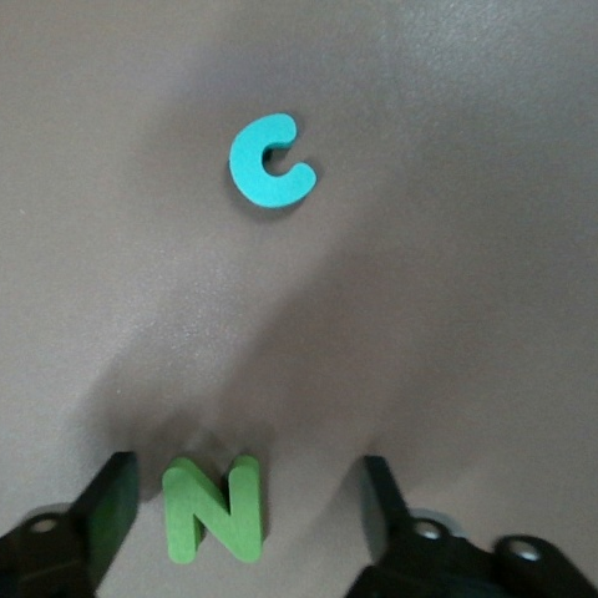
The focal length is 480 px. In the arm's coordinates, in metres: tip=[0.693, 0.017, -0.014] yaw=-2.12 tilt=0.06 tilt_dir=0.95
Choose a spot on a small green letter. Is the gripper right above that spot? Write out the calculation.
Small green letter: pixel (193, 498)
Spot straight below the gripper: (248, 486)
Gap right in the picture ≈ -0.015 m
Gap up in the picture ≈ 0.005 m (measured in the arm's xy plane; from this camera angle, the point appears below the landing spot)
Picture right, in the arm's axes = (cos(yaw), sin(yaw)) = (cos(-2.12), sin(-2.12)) = (-0.522, -0.853)
Picture up, in the arm's axes = (-sin(yaw), cos(yaw)) = (0.853, -0.522)
Move = gap right · picture right + gap up · picture up = -0.015 · (-0.522, -0.853) + 0.005 · (0.853, -0.522) = (0.012, 0.010) m
Goal = tip + move = (0.693, 0.017) + (0.012, 0.010) = (0.705, 0.027) m
Distance to move = √(0.012² + 0.010²) = 0.016 m
Lined up (within 0.02 m)? 0.016 < 0.02, so yes
